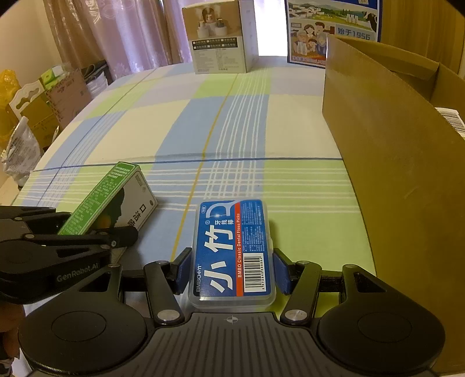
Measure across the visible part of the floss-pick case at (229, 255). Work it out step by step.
Actual size: about 4.7 cm
Opposite edges: (193, 256), (272, 254)
Apparent size = sqrt((272 - 193)^2 + (256 - 254)^2) = 79 px
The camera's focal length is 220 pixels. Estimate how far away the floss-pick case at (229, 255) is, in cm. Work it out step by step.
Distance = focal length * actual size / apparent size = 220 * 4.7 / 79 = 13.1 cm
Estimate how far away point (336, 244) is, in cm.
17.3
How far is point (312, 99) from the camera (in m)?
0.331
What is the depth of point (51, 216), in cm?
14.5
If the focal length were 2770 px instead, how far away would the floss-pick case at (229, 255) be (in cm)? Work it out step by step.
Distance = focal length * actual size / apparent size = 2770 * 4.7 / 79 = 164.8 cm
